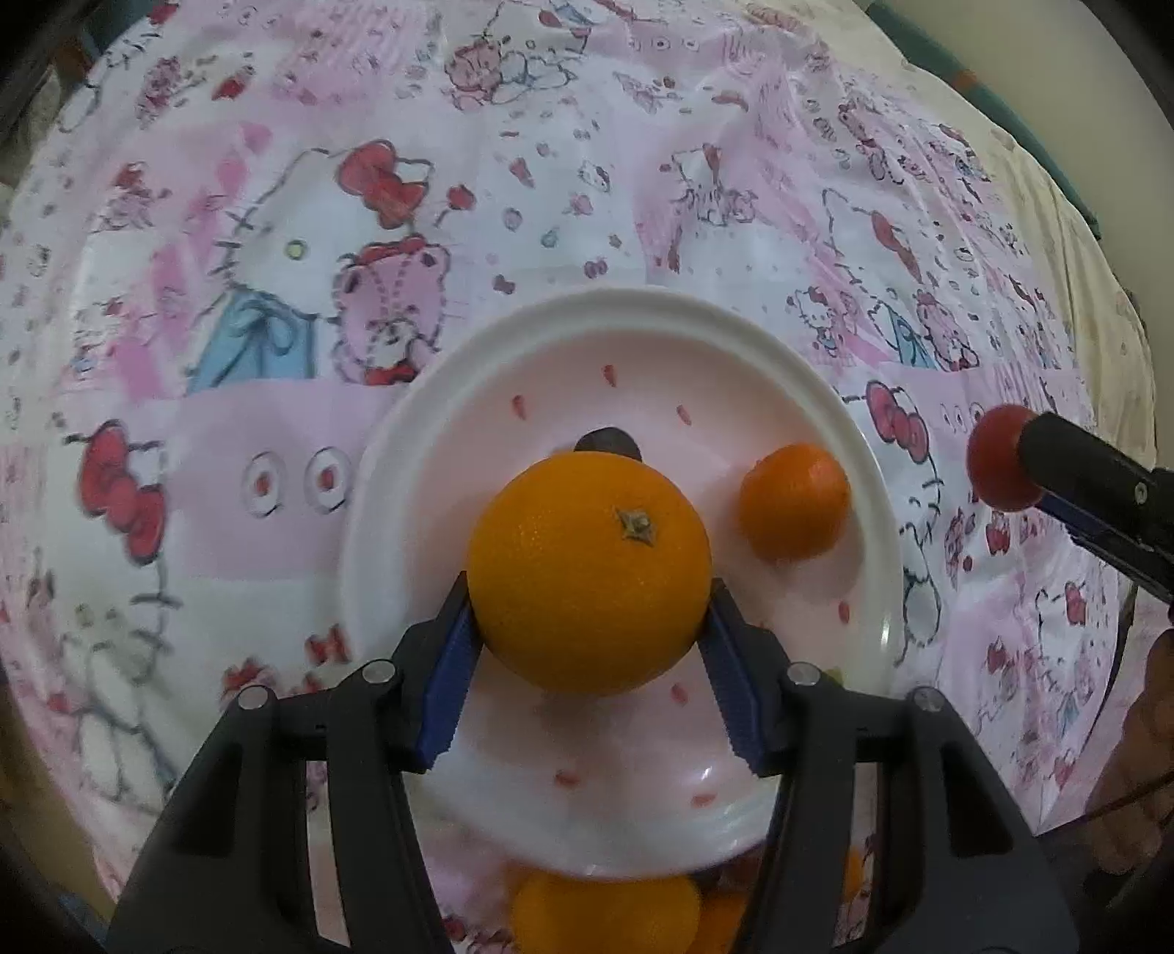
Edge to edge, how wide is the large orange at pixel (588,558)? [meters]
0.055
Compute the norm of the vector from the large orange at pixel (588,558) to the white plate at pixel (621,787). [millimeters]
91
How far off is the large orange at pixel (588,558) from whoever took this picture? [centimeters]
8.8
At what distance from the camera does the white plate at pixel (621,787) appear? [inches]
4.7
